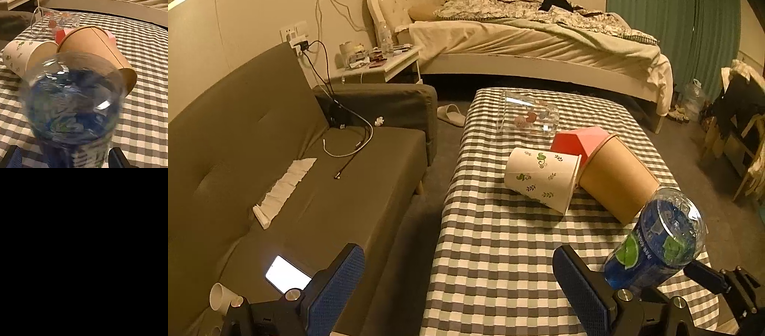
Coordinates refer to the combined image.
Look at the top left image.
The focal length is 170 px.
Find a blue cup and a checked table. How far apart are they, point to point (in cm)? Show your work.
Blue cup: pixel (74, 118), depth ~ 9.5 cm
Checked table: pixel (162, 113), depth ~ 21.7 cm
Offset across the image ~ 13.5 cm
Depth offset = 21.7 - 9.5 = 12.2 cm
Distance = sqrt(offset across the image**2 + depth offset**2) = sqrt(13.5**2 + 12.2**2) = 18.2 cm
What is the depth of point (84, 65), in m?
0.119
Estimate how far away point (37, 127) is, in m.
0.099
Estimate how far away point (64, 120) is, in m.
0.095
